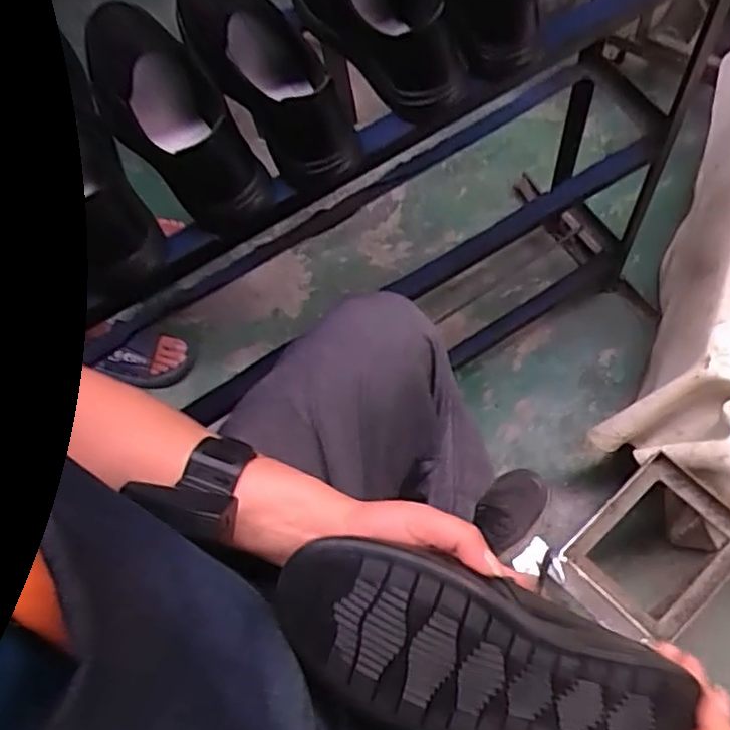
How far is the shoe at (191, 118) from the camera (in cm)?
61.1
